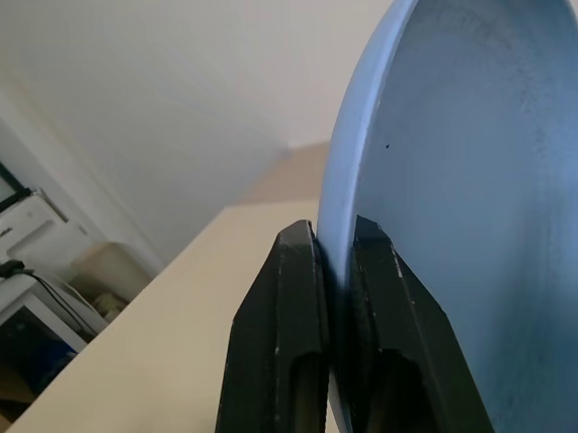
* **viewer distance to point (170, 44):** 0.79 m
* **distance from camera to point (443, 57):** 0.13 m
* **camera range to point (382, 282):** 0.07 m
